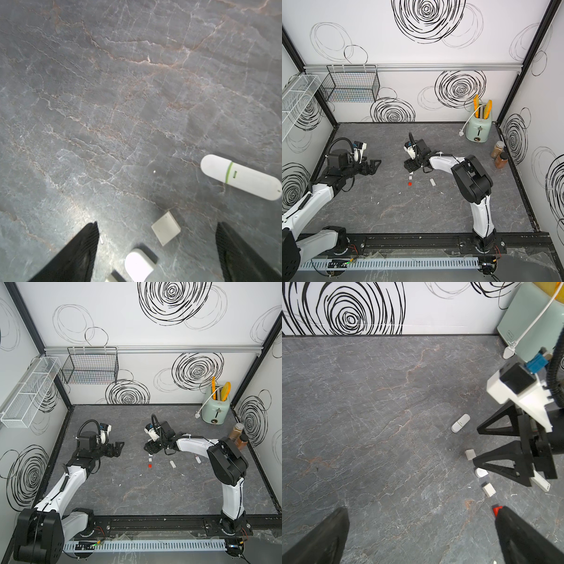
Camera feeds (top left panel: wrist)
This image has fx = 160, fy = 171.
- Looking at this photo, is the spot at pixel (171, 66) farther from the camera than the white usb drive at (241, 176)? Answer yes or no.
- yes
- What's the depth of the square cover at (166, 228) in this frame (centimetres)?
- 12cm
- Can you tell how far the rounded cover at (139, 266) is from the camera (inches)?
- 5in
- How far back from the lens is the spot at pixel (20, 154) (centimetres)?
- 18cm
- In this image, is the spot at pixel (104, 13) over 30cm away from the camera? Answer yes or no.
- no
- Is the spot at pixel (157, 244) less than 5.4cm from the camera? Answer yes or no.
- no
